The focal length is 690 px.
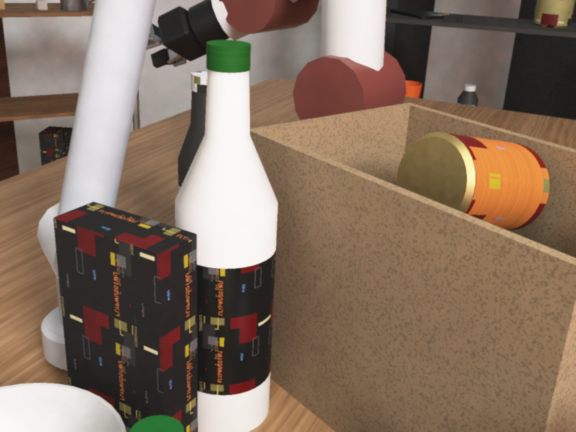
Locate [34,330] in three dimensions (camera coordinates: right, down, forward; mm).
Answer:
(-248, 112, 672)

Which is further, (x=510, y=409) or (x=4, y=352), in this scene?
(x=4, y=352)

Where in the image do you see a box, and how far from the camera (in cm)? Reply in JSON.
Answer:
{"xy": [129, 312], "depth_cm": 48.1}

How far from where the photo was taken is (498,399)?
1.366 feet

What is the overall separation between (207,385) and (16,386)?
13.9cm

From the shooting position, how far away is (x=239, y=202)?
475mm

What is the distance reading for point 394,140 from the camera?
0.677 meters

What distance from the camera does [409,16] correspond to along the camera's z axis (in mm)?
1776

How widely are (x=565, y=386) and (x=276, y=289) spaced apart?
25.6 cm

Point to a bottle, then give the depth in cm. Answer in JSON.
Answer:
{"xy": [231, 250], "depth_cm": 48.3}

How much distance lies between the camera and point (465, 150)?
495 millimetres

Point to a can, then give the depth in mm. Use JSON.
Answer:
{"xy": [477, 177], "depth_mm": 491}

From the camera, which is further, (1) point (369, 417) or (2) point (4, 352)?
(2) point (4, 352)

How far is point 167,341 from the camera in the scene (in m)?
0.478

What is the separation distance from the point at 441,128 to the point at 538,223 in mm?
128

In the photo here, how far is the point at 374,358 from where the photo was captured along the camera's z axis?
1.640 ft

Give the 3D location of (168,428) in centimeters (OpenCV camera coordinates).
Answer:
(-6.7, 11.8, 38.3)

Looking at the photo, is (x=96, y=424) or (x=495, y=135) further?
(x=495, y=135)

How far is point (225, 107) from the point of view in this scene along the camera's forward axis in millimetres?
466

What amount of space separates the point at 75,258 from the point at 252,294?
13.0cm
